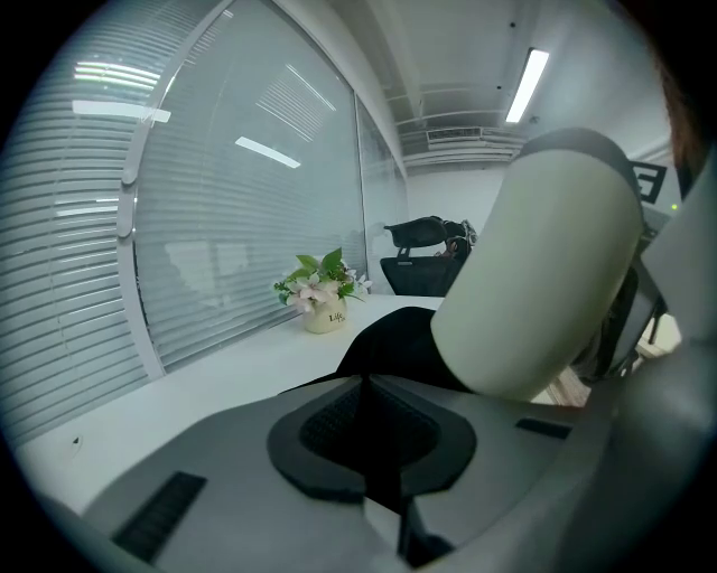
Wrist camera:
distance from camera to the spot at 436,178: 2.70 metres.
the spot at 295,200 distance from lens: 0.55 metres.
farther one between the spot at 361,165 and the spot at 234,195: The spot at 361,165.
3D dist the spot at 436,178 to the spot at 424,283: 2.95 metres.
